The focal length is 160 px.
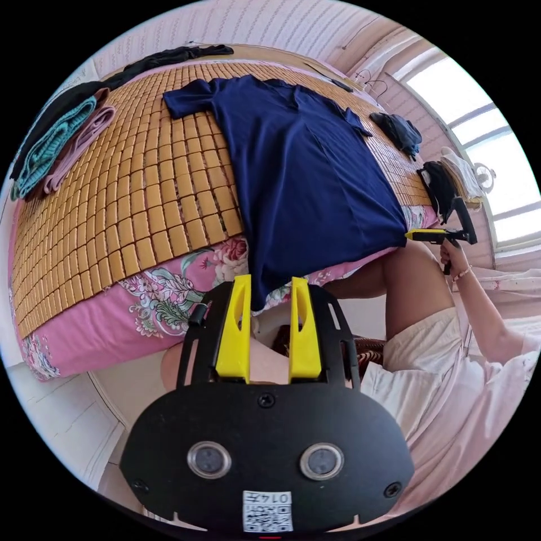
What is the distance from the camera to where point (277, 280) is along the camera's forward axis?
231mm

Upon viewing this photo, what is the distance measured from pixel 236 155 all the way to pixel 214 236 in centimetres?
14.6

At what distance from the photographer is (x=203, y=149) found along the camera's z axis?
19.6 cm

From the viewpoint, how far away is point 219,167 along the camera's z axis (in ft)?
0.667

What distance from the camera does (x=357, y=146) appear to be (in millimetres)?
327

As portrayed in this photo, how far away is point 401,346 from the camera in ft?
0.901

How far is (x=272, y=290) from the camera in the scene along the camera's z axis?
233 mm

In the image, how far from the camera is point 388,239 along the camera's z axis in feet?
1.030

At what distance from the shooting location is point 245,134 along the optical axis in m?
0.220

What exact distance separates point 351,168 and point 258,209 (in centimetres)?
27.6

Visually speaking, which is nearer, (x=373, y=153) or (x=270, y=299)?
(x=270, y=299)

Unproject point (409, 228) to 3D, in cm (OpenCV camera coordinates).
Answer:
(42.5, -14.4, 36.7)

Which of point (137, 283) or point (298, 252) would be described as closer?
point (137, 283)

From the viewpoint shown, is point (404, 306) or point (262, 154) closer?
point (262, 154)

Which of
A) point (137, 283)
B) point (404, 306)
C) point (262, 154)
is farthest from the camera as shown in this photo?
point (404, 306)

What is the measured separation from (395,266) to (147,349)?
0.595m

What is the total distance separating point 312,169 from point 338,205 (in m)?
0.086

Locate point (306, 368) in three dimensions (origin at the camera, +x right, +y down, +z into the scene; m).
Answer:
(0.015, 0.041, 0.062)

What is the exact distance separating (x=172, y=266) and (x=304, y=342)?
0.611 ft

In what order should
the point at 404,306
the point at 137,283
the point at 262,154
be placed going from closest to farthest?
the point at 137,283 < the point at 262,154 < the point at 404,306

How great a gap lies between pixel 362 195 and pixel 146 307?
0.436 metres

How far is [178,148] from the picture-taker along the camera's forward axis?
0.604 ft

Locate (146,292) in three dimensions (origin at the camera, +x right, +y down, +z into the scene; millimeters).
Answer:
(-163, 22, 167)
